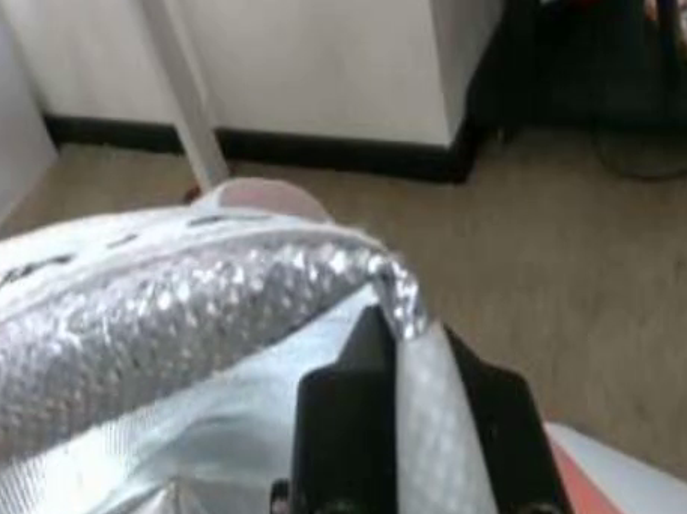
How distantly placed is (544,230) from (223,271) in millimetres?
945

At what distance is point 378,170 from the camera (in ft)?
3.910

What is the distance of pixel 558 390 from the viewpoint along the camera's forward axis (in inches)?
33.58

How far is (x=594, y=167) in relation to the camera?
1.068 m

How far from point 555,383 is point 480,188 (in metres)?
0.315

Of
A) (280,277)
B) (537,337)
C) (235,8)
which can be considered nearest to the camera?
(280,277)

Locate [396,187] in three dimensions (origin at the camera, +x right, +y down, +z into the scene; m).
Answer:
(0.083, -0.081, 1.163)

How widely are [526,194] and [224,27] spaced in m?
0.517

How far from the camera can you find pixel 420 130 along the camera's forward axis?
3.670 ft

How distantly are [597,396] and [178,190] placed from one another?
2.662 ft

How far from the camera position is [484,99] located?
3.673 feet

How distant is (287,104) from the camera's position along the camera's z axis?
1.217 metres

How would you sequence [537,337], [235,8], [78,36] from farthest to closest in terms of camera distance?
1. [78,36]
2. [235,8]
3. [537,337]

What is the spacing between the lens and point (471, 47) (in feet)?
3.718

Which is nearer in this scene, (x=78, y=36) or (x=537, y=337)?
(x=537, y=337)

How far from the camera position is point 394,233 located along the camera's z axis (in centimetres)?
109.3

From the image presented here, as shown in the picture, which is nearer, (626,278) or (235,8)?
(626,278)

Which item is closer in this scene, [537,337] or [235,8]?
[537,337]

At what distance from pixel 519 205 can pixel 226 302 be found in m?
0.979

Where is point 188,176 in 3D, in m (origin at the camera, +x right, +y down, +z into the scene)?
(-0.286, -0.109, 1.359)

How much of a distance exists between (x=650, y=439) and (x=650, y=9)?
571 mm

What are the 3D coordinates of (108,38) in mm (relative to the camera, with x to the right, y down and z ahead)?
(-425, -295, 1339)

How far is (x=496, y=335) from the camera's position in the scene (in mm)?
930
